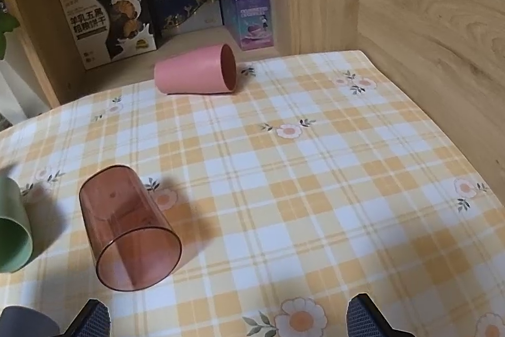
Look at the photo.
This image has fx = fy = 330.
In this shot, the vertical image direction of the green cup at 0,232 with respect to the pink cup at 203,70 is down.
In image terms, the vertical direction the pink cup at 203,70 must move to reach the translucent brown cup at 135,247 is down.
toward the translucent brown cup at 135,247, the camera-relative depth direction for the pink cup at 203,70: closer
